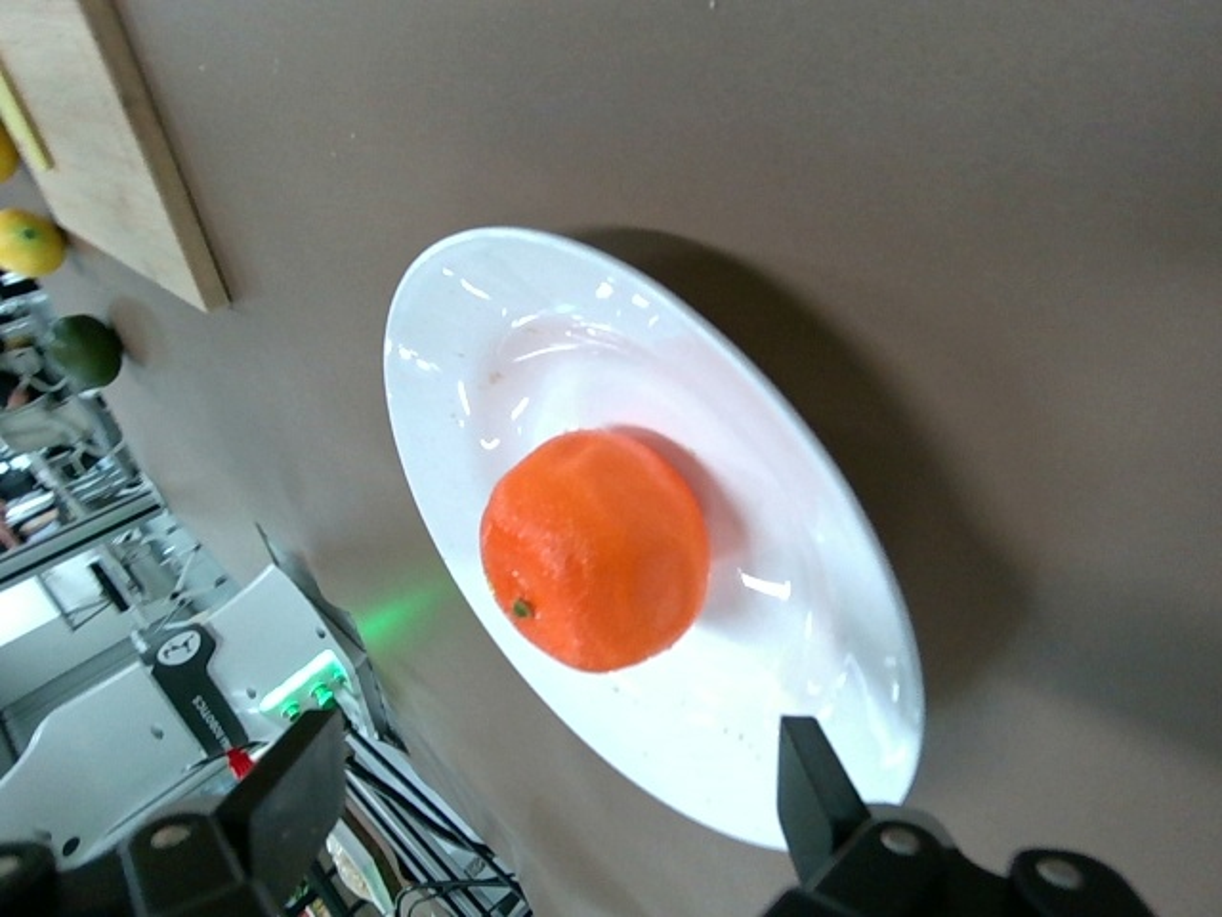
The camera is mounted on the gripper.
Moving the wooden cutting board located at (111,186) the least distance sideways to touch a side border, which border, left or right, would it touch?
Answer:
left
If the camera pans right, does the wooden cutting board located at (111,186) leave the frame earlier or later than whatever is at the centre right now?
Answer:
earlier
